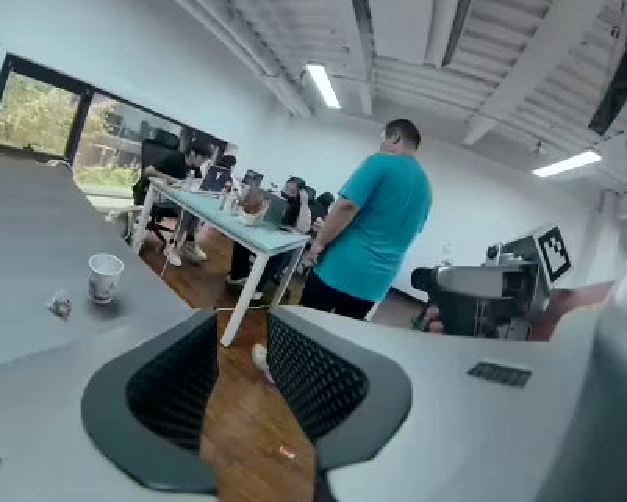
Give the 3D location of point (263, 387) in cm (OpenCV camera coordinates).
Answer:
(-25.9, 83.4, 138.6)

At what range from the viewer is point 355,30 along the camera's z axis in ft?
5.593

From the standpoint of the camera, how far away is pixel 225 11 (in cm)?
140.8

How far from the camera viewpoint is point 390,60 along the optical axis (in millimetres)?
2536

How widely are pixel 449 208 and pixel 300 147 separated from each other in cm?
300.8

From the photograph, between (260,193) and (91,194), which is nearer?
(260,193)

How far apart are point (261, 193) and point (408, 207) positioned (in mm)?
894

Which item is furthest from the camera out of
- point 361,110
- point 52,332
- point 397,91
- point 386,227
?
point 361,110

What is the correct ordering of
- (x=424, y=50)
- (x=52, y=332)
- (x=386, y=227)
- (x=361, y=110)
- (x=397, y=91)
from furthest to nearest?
(x=361, y=110), (x=397, y=91), (x=424, y=50), (x=386, y=227), (x=52, y=332)

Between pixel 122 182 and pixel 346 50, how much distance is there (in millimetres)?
3525

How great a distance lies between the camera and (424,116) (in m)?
3.946

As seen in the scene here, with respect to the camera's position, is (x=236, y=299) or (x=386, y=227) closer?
(x=386, y=227)

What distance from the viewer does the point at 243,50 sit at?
6.962ft

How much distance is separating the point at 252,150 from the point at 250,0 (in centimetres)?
294.4

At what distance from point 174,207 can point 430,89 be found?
12.608 feet

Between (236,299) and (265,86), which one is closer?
(236,299)

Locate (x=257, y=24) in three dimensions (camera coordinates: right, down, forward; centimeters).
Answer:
(-57.0, -298.2, 216.2)

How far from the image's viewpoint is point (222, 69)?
2.628 meters

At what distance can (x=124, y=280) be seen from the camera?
48.1 centimetres

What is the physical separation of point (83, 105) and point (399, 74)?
160.47 inches

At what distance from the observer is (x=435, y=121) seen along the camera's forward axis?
12.872ft

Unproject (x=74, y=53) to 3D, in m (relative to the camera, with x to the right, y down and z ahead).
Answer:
(-2.015, -1.638, 0.873)

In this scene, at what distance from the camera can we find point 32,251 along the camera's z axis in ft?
1.076
